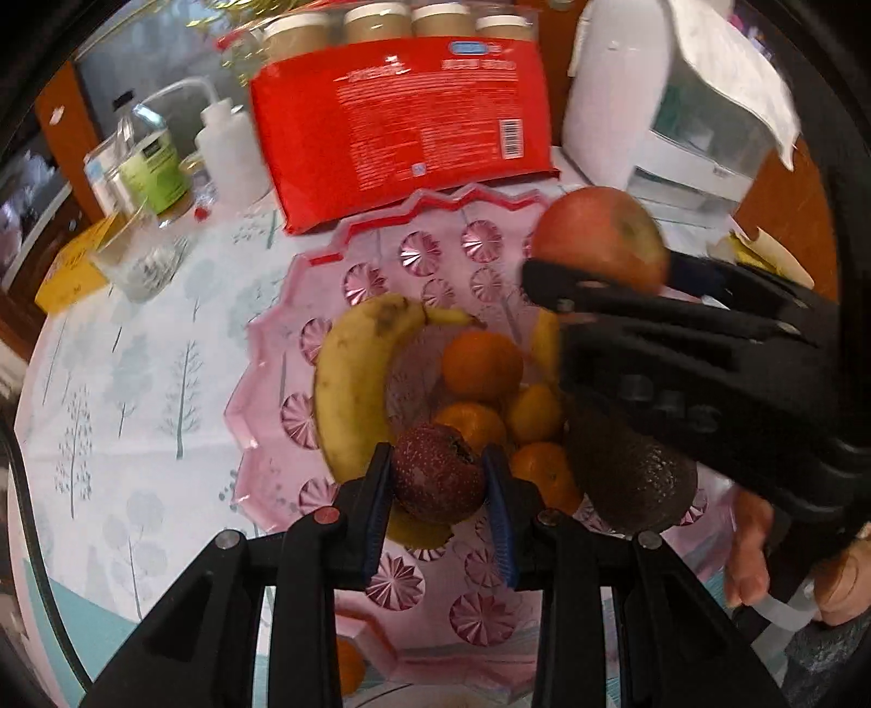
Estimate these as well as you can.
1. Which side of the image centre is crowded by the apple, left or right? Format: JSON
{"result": "right"}
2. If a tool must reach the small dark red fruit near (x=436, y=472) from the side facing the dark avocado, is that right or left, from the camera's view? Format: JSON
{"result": "right"}
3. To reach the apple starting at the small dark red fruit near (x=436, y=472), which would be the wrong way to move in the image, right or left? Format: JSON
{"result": "left"}
